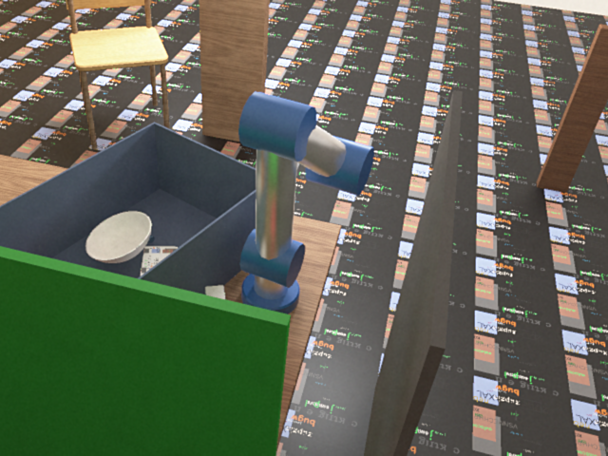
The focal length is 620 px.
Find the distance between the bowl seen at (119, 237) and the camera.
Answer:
It's about 1.54 metres away.
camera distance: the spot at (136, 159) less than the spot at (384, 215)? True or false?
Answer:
true
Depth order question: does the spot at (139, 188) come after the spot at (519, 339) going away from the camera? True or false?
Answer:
false
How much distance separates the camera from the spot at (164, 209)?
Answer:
It's about 1.70 metres away.
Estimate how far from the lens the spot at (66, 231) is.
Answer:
Close to 1.52 metres.
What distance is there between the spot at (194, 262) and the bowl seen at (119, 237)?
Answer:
Best guess: 0.31 metres.
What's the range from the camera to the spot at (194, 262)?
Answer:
1.33 metres or so.
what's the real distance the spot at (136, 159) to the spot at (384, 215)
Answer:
1.51 metres or so.
